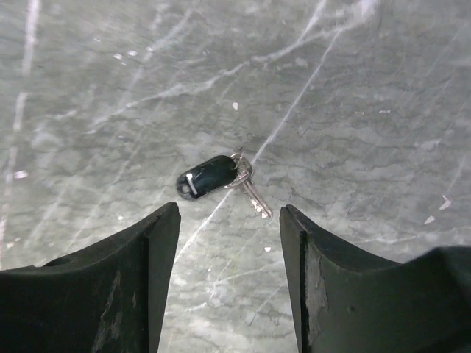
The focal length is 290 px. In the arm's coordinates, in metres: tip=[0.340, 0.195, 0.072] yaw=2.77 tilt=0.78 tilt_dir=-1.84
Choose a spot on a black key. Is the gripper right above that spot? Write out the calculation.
Black key: at (216, 173)
Where the gripper would land: (245, 188)
Offset right in the picture ~ -0.021 m
Offset up in the picture ~ 0.011 m
Picture right, in the arm's axes = (cos(yaw), sin(yaw)) = (cos(2.77), sin(2.77)) = (-0.932, 0.363)
Picture up, in the arm's axes = (-sin(yaw), cos(yaw)) = (-0.363, -0.932)
Move = offset right * picture right + offset up * picture up = -0.021 * (-0.932, 0.363) + 0.011 * (-0.363, -0.932) = (0.016, -0.018) m
New position = tip + move = (0.340, 0.195) + (0.016, -0.018) = (0.356, 0.177) m
Length of the move = sqrt(0.016**2 + (-0.018)**2) = 0.024 m
Lined up (within 0.02 m)? 0.024 >= 0.02, so no
